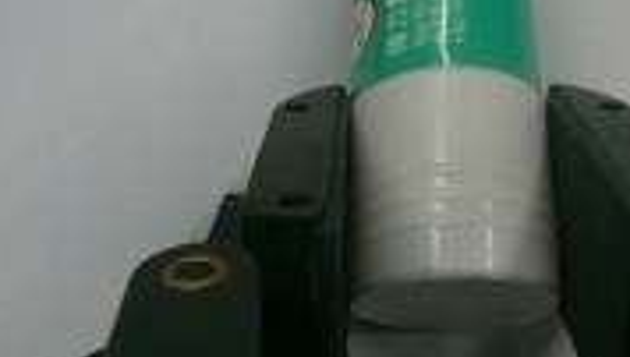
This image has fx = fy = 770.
> Could you estimate how far the spot at pixel 525,68 is from the camera (centimetres)? Format: JSON
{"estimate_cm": 8.7}
> distance from camera to the spot at pixel 476,277 (centimetres)? Format: JSON
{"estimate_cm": 7.5}
> Estimate the distance between the camera and the spot at pixel 504,316. I need it in centimetres. Format: JSON
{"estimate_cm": 8.8}
> Between the spot at pixel 525,68 and the spot at pixel 504,316, what's the distance (centimetres)? Format: JSON
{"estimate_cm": 2.9}
> Please verify whether the lens is less than 4 cm from the spot at pixel 161,291. Format: JSON
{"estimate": false}
> Based on this photo, what's the distance between the spot at pixel 454,33 and the spot at pixel 161,291 (centimetres)? Format: JSON
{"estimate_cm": 4.3}
> Looking at this photo, what's the depth of the spot at pixel 553,288 (centimetres)? Format: JSON
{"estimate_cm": 7.9}
